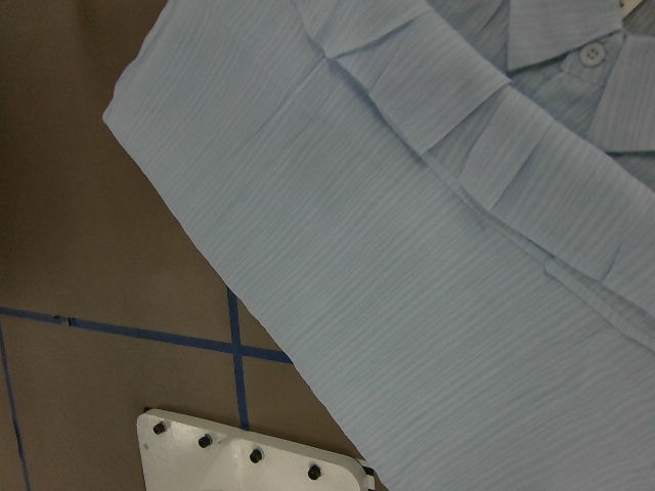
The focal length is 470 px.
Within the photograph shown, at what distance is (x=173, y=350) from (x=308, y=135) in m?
0.25

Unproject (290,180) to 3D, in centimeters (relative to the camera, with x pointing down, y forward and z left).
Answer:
(-4.9, 36.8, 3.0)

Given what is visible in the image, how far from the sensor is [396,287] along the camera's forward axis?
336 mm

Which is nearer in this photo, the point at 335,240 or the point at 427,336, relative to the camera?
the point at 427,336

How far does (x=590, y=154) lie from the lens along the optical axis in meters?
0.26

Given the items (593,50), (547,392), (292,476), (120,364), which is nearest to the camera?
(593,50)

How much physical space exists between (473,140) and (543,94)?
47 mm

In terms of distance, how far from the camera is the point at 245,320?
0.41 m

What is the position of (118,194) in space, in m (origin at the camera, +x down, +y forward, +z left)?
(-0.048, 0.461, 0.205)

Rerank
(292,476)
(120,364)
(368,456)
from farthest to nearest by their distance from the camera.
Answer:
(120,364) > (292,476) > (368,456)

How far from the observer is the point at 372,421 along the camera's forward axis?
0.35m

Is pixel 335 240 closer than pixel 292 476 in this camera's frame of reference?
Yes

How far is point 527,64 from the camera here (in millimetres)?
279

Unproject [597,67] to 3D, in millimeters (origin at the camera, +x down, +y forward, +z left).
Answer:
(-99, 264, -150)

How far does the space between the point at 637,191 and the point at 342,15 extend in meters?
0.21

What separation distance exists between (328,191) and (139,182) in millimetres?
197

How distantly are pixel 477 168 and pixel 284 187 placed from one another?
151 mm

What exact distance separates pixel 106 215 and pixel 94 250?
0.148 ft

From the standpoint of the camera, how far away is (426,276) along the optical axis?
0.33m

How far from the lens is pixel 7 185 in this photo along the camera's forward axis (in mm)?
540

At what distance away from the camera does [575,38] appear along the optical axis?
26.6 centimetres

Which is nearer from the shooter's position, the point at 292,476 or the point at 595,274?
the point at 595,274

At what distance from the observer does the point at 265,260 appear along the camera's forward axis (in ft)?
1.26
